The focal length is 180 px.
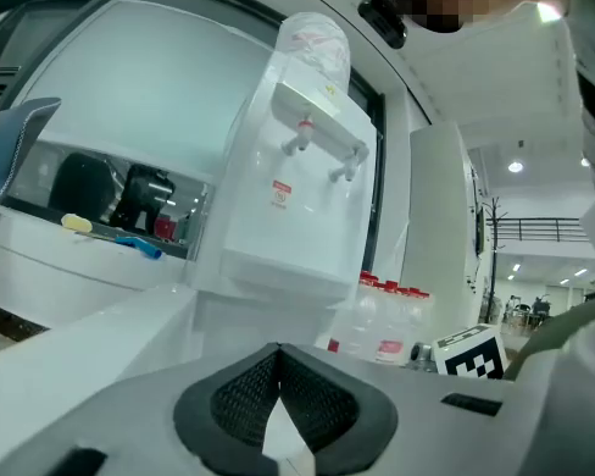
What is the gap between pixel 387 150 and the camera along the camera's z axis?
163.6 centimetres

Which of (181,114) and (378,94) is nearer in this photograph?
(181,114)

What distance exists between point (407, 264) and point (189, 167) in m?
1.47

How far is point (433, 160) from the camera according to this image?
123.8cm

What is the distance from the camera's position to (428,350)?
0.506 ft

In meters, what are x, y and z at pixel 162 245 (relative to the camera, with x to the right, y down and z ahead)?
(-0.576, 0.026, 0.669)

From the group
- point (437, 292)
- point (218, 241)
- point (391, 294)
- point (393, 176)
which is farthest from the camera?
point (393, 176)

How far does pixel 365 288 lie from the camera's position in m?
0.66

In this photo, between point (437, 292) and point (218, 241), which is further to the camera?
point (437, 292)

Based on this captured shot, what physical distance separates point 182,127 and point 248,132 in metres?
0.87

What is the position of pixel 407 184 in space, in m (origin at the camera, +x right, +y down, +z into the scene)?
(0.891, -0.434, 1.381)

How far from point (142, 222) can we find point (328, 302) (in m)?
1.20

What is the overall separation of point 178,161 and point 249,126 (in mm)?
777

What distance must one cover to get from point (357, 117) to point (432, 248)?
1.10m

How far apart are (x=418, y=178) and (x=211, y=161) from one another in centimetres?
146.3

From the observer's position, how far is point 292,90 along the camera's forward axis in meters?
0.28

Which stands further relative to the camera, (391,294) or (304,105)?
(391,294)

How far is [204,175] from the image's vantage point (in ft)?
2.76

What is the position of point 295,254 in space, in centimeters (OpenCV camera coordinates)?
(-0.3, 2.7, 30.5)

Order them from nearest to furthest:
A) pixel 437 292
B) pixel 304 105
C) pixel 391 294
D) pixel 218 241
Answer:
1. pixel 218 241
2. pixel 304 105
3. pixel 391 294
4. pixel 437 292

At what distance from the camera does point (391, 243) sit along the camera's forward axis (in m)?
1.36

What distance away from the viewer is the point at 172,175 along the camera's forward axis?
794 millimetres

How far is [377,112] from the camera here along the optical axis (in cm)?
182.3
